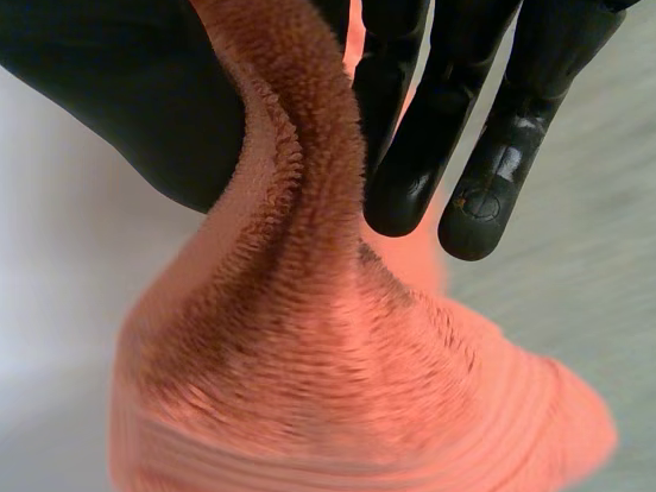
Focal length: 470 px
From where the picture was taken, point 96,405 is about 0.36 metres away.
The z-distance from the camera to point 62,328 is 0.37 metres.
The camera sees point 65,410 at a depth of 0.34 metres.
